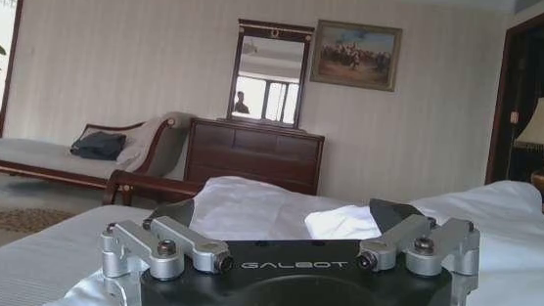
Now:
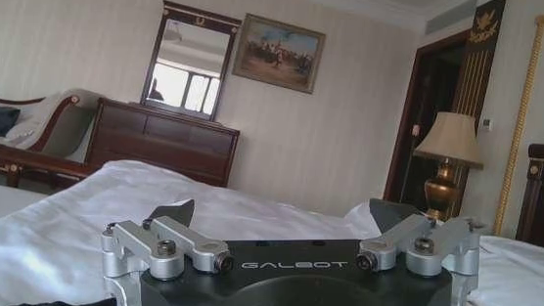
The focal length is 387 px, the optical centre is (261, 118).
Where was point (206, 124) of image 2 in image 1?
[291, 133]
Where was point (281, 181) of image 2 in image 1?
[370, 182]
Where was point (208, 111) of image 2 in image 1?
[291, 120]
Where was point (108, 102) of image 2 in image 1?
[199, 120]
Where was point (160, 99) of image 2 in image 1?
[246, 112]
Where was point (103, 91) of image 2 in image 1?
[193, 111]
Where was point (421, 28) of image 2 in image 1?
[509, 8]
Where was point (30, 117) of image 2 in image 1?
[135, 141]
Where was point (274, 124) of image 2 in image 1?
[357, 126]
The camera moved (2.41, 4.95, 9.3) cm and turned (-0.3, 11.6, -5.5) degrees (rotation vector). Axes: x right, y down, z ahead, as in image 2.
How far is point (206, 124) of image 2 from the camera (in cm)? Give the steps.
In image 1: (291, 133)
Lens distortion: small
Without the rotation = (291, 133) rotated by (0.3, -11.6, 5.5) degrees = (211, 130)
Disparity in y = 130 − 124 = 6 px, too small to triangulate
Depth by eye ≈ 316.0 cm
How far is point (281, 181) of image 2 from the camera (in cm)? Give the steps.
In image 1: (370, 182)
Lens distortion: small
Without the rotation = (370, 182) rotated by (0.3, -11.6, 5.5) degrees = (283, 184)
Disparity in y = 184 − 181 = 3 px, too small to triangulate
Depth by eye ≈ 371.6 cm
